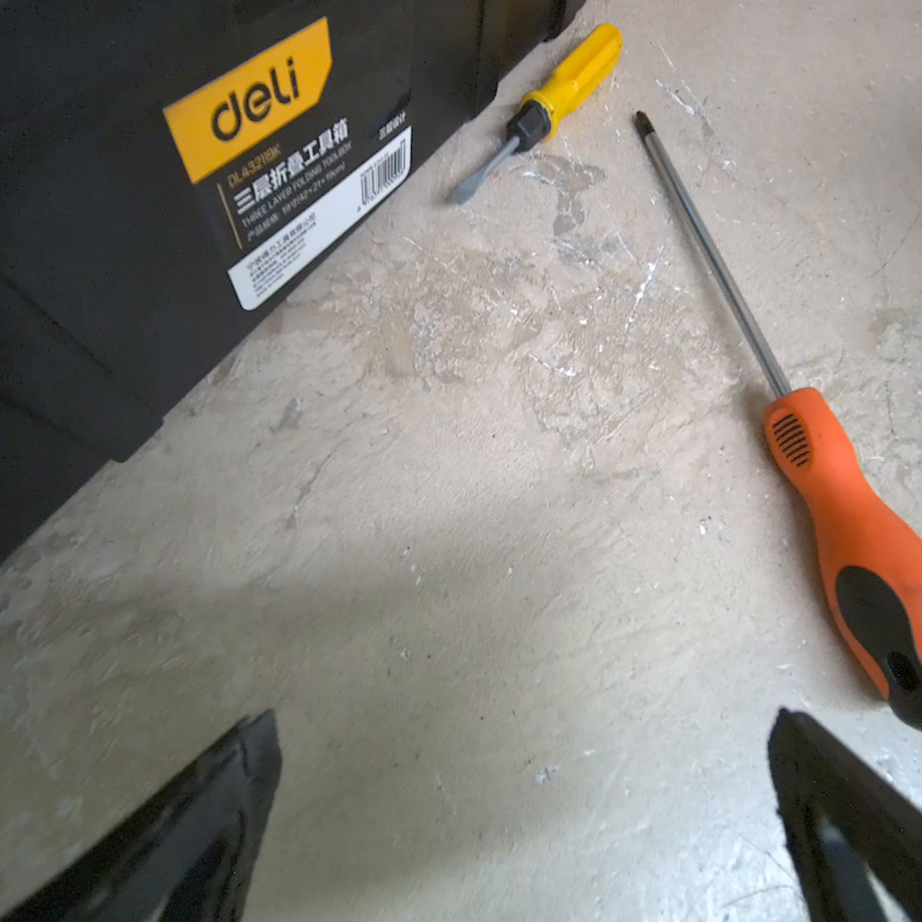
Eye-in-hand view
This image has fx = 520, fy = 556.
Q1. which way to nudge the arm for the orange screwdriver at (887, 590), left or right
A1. Easy: right.

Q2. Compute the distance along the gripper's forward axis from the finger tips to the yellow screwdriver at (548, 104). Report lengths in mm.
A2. Approximately 196 mm.

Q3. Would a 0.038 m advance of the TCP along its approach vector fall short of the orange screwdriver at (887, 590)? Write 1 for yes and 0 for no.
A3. 1

